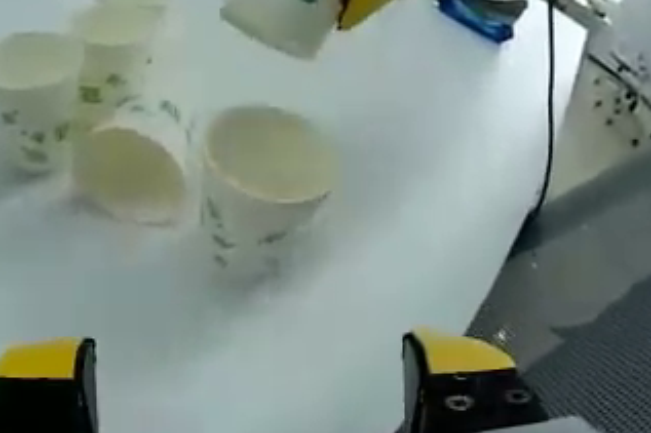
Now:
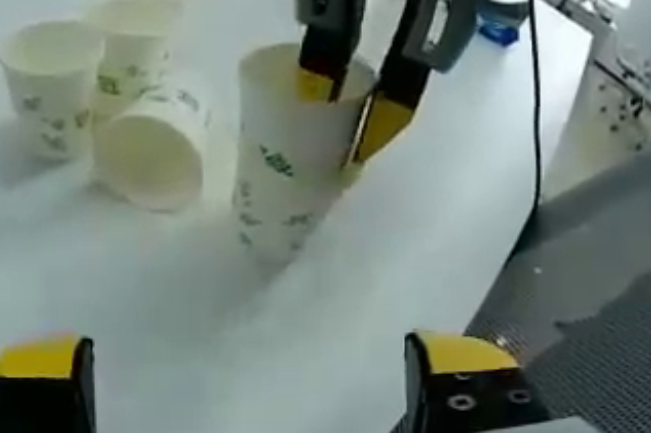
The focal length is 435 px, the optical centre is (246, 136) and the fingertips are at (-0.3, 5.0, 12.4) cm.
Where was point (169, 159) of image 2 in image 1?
[151, 171]
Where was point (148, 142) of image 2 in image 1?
[129, 155]
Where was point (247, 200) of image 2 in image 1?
[219, 222]
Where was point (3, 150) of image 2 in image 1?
out of view
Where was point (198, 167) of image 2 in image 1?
[180, 179]
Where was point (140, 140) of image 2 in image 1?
[121, 153]
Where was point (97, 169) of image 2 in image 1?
[78, 182]
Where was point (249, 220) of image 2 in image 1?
[223, 242]
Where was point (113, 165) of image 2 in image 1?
[95, 178]
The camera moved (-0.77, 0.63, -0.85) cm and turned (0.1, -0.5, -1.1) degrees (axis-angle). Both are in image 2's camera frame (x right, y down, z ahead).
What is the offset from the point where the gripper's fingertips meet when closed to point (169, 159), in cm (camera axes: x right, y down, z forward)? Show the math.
In image 1: (151, 171)
Lens distortion: small
Without the rotation = (151, 171) rotated by (-0.1, 0.5, 1.1) degrees = (154, 170)
Disparity in x = 154 − 169 = -15 px
Pixels from centre = 154 − 246 = -92 px
Depth = (focal length × move right − pixels from centre × move ahead) ÷ disparity = (435 × (-0.77) − (-92) × (-0.85)) ÷ (-15) = (-334.95 − 78.2) ÷ (-15) = -413.15 ÷ (-15) = 27.5 cm
Right of the camera = (x − centre x) × depth ÷ focal length = (169 − 246) × 27.5 ÷ 435 = -4.9 cm
Down from the camera = (y − centre y) × depth ÷ focal length = (159 − 136) × 27.5 ÷ 435 = 1.5 cm
From the fingertips = (right, down, depth) − fingertips = (-4.9, 1.5, 27.5) − (-0.3, 5.0, 12.4) = (-4.6, -3.5, 15.1) cm
Between the fingers? no
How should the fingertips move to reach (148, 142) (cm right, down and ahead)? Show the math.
In image 1: (129, 155)
Lens distortion: too large to triangulate
Depth ≈ 26.1 cm
Right of the camera = (x − centre x) × depth ÷ focal length = (148 − 246) × 26.1 ÷ 435 = -5.9 cm
Down from the camera = (y − centre y) × depth ÷ focal length = (142 − 136) × 26.1 ÷ 435 = 0.4 cm
From the fingertips = (right, down, depth) − fingertips = (-5.9, 0.4, 26.1) − (-0.3, 5.0, 12.4) = (-5.6, -4.6, 13.7) cm
Between the fingers? no
